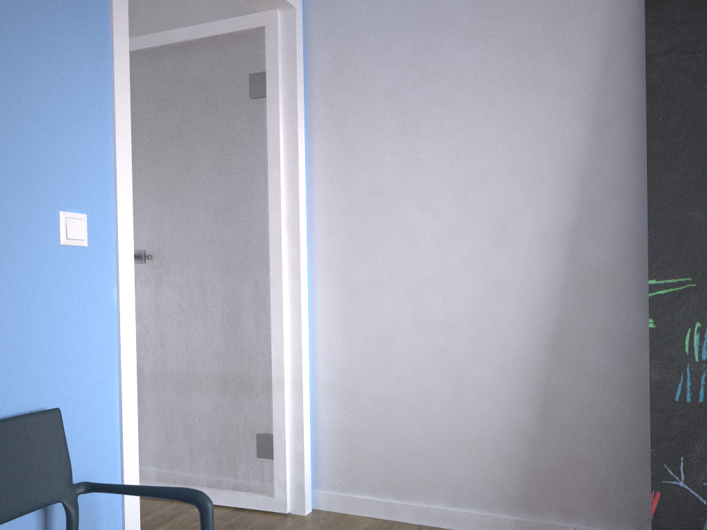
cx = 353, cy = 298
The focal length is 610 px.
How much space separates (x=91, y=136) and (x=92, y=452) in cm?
79

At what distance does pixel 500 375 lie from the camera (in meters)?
2.26

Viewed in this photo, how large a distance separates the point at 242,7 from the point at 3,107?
1.64 meters

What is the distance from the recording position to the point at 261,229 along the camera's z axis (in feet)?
8.34

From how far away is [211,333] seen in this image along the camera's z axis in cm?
264

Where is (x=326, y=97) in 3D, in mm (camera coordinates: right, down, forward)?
(-113, -833, 2534)

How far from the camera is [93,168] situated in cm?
154

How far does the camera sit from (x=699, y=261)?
188 centimetres

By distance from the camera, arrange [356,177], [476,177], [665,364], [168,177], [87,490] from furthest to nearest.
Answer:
[168,177]
[356,177]
[476,177]
[665,364]
[87,490]

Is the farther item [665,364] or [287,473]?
[287,473]

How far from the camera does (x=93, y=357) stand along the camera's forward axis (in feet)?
5.05

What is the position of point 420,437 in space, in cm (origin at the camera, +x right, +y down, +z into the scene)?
(26, 54, 240)

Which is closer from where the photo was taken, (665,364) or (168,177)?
(665,364)

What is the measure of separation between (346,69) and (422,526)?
72.8 inches

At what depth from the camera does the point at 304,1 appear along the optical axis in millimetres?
2564

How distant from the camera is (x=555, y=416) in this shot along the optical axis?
7.18 feet

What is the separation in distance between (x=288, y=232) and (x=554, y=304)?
1.08 m

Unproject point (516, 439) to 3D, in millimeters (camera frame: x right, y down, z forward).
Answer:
(600, 519, 2245)

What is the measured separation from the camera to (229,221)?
2.60 metres

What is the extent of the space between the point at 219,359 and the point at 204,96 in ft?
3.72

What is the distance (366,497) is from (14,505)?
1506 millimetres

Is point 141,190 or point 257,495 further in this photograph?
point 141,190

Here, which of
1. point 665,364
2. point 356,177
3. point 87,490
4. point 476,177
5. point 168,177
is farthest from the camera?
point 168,177
